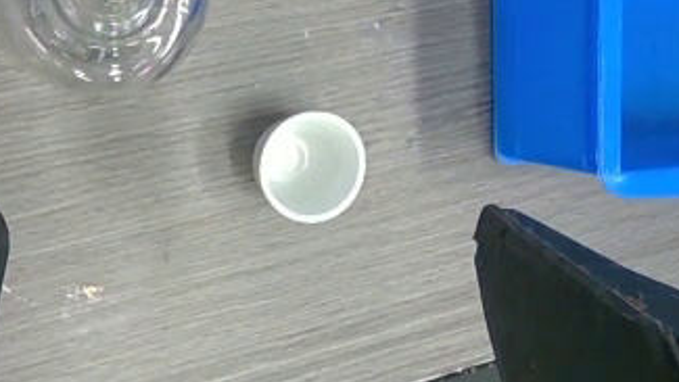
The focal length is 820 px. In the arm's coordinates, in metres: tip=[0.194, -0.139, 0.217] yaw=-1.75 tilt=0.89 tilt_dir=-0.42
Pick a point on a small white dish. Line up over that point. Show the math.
Small white dish: at (308, 155)
Spot straight below the gripper: (106, 152)
Gap right in the picture ≈ 0.081 m
Gap up in the picture ≈ -0.002 m
Picture right, in the arm's axes = (cos(yaw), sin(yaw)) = (cos(-1.75), sin(-1.75)) = (-0.178, -0.984)
Picture up, in the arm's axes = (-sin(yaw), cos(yaw)) = (0.984, -0.178)
Move = gap right · picture right + gap up · picture up = 0.081 · (-0.178, -0.984) + (-0.002) · (0.984, -0.178) = (-0.016, -0.079) m
Target = tip + move = (0.194, -0.139) + (-0.016, -0.079) = (0.178, -0.218) m
Length of the move = √((-0.016)² + (-0.079)²) = 0.081 m
Lined up already (within 0.02 m)? 0.081 ≥ 0.02, so no
